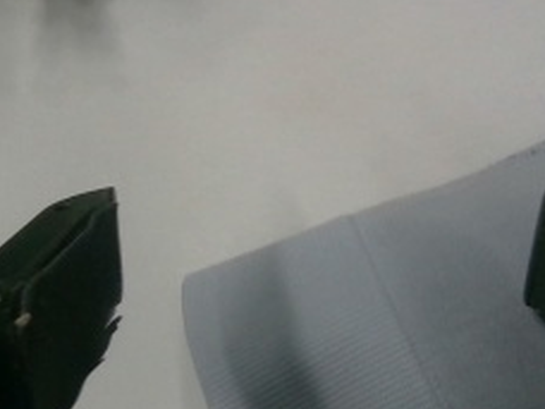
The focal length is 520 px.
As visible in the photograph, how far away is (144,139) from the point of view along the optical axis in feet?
0.748

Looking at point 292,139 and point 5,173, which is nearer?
point 292,139

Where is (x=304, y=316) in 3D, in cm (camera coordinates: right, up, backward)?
(0.9, -3.3, -15.2)

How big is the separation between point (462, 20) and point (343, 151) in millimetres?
87

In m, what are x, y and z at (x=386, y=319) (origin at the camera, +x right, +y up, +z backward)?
(0.032, -0.032, -0.147)

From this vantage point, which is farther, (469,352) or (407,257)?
(407,257)

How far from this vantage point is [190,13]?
0.271 meters

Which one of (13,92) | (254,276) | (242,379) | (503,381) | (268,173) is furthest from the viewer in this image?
(13,92)

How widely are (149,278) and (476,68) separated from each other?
0.155 m

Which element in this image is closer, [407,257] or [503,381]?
[503,381]

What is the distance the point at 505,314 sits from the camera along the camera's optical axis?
5.25 inches

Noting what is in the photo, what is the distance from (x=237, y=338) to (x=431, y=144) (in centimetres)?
10.3

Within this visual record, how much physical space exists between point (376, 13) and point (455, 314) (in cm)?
15.9

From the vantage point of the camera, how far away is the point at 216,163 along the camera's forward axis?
212 mm

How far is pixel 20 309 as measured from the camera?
0.212 feet

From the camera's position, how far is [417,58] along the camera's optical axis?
8.70 inches

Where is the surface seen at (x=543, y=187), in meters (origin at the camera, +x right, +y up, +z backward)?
(0.087, 0.005, -0.166)

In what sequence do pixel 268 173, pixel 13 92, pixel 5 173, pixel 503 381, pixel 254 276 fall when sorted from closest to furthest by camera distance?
1. pixel 503 381
2. pixel 254 276
3. pixel 268 173
4. pixel 5 173
5. pixel 13 92

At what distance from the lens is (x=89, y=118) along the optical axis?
9.57 inches

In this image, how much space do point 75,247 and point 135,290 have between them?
0.115 meters

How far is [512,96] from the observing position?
20.0 cm

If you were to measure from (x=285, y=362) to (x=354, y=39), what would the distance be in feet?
0.506

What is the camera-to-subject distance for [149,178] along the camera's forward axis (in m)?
0.216
